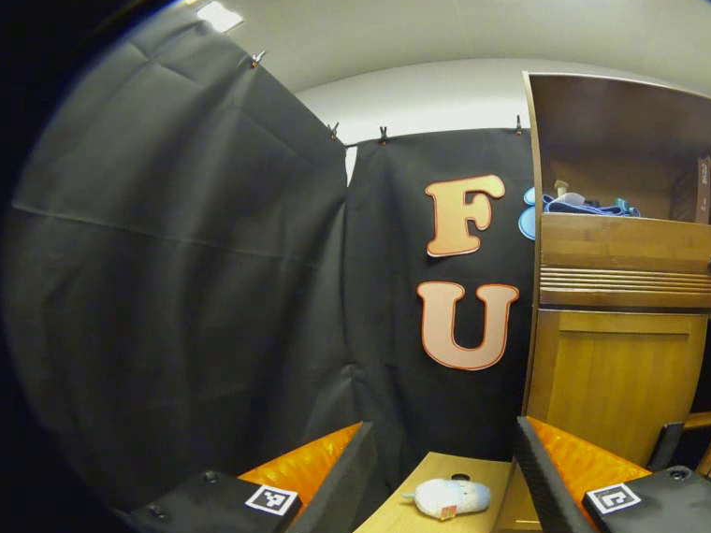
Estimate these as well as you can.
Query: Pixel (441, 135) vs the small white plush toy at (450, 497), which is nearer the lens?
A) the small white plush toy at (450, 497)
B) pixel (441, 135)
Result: A
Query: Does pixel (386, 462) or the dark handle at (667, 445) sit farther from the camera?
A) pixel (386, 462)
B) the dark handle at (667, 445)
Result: A
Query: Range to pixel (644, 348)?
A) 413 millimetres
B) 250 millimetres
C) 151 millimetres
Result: B
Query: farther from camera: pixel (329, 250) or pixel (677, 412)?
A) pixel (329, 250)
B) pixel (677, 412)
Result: A
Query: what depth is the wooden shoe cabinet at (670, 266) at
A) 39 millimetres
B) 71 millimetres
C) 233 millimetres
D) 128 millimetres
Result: C
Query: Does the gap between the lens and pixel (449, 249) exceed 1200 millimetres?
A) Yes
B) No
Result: B
